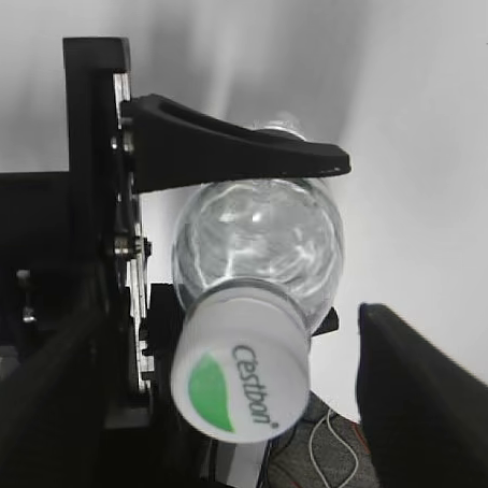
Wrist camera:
When the bottle at (258, 244) and the white cap at (241, 362) are compared by distance to the camera, the closer is the white cap.
The white cap at (241, 362) measures 2.9 cm across.
